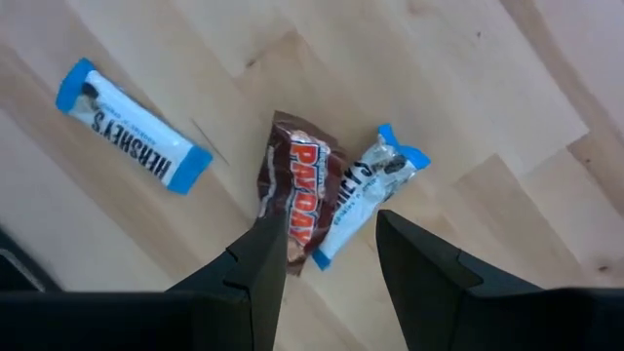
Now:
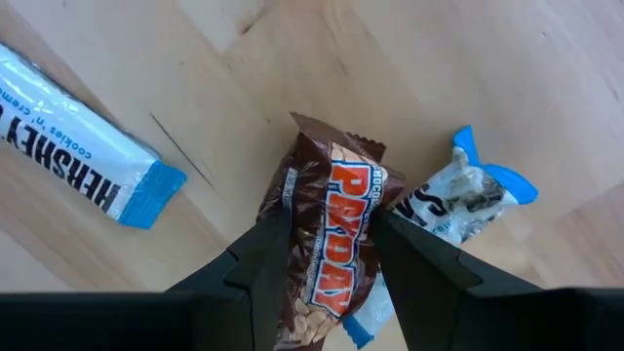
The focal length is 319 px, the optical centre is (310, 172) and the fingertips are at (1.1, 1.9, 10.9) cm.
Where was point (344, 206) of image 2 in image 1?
[301, 170]
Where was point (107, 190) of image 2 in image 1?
[163, 165]
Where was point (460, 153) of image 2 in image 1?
[380, 137]
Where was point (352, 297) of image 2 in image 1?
[312, 234]
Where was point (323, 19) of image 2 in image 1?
[297, 57]
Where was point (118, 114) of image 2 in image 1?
[170, 118]
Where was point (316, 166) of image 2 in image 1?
[282, 144]
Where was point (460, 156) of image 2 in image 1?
[379, 138]
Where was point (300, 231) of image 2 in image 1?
[279, 188]
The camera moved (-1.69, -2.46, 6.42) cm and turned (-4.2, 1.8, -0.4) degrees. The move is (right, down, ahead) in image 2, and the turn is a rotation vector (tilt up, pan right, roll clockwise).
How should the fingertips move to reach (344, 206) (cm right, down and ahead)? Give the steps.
Match in image 1: (301, 170)
Lens distortion: small
With the camera's turn undone = (301, 170) rotated by (4.2, -1.8, 0.4) degrees = (291, 146)
Shift in y = 146 − 206 = -60 px
Pixels from centre = 146 − 172 = -26 px
Depth = (focal length × move down − pixels from centre × move ahead) ÷ shift = (319 × (-2.46) − (-26) × 6.42) ÷ (-60) = (-784.74 − (-166.92)) ÷ (-60) = -617.82 ÷ (-60) = 10.3 cm
Right of the camera = (x − centre x) × depth ÷ focal length = (344 − 310) × 10.3 ÷ 319 = 1.1 cm
Down from the camera = (y − centre y) × depth ÷ focal length = (206 − 172) × 10.3 ÷ 319 = 1.1 cm
From the fingertips = (right, down, depth) − fingertips = (1.1, 1.1, 10.3) − (1.1, 1.9, 10.9) = (0.0, -0.8, -0.6) cm
Would the fingertips close on that exact spot? yes
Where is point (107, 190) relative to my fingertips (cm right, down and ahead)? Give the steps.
Match in image 1: (163, 165)
Lens distortion: small
With the camera's turn undone = (163, 165) rotated by (4.2, -1.8, 0.4) degrees = (150, 140)
Shift in y = 140 − 190 = -50 px
Pixels from centre = 140 − 172 = -32 px
Depth = (focal length × move down − pixels from centre × move ahead) ÷ shift = (319 × (-2.46) − (-32) × 6.42) ÷ (-50) = (-784.74 − (-205.44)) ÷ (-50) = -579.3 ÷ (-50) = 11.6 cm
Right of the camera = (x − centre x) × depth ÷ focal length = (107 − 310) × 11.6 ÷ 319 = -7.4 cm
Down from the camera = (y − centre y) × depth ÷ focal length = (190 − 172) × 11.6 ÷ 319 = 0.7 cm
From the fingertips = (right, down, depth) − fingertips = (-7.4, 0.7, 11.6) − (1.1, 1.9, 10.9) = (-8.5, -1.2, 0.7) cm
Would the fingertips close on that exact spot? no
